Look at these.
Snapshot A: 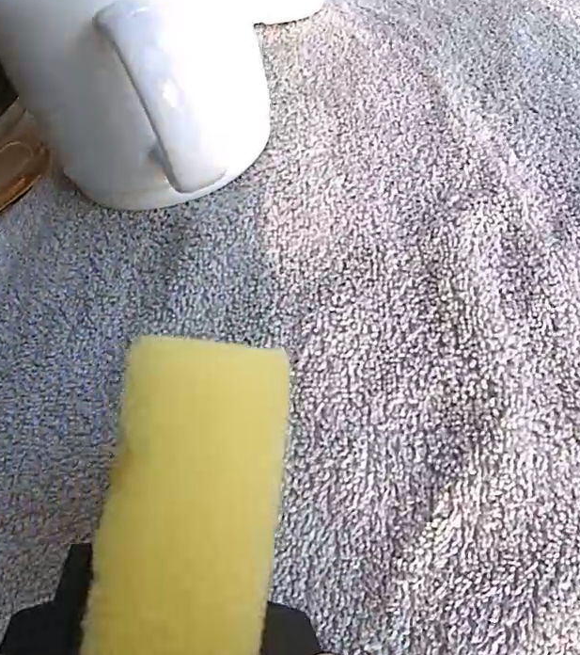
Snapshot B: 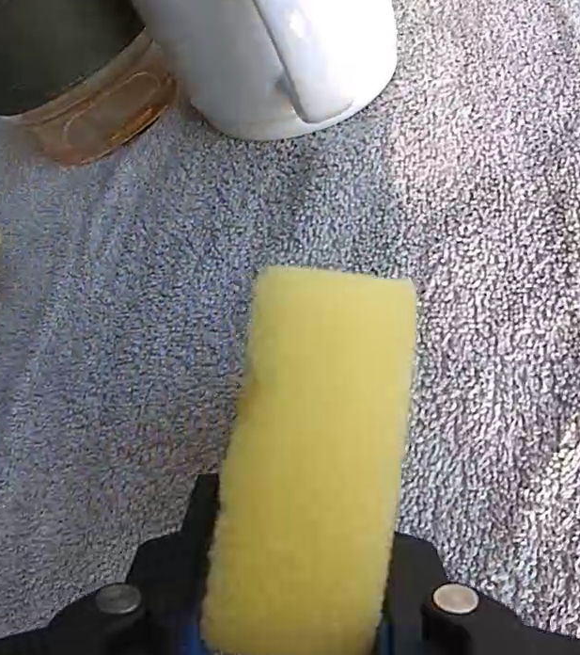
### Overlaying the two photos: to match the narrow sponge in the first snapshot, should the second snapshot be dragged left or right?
Left

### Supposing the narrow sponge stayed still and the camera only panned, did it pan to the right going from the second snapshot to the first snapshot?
Yes

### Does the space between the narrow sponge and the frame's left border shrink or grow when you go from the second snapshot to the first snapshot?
Shrink

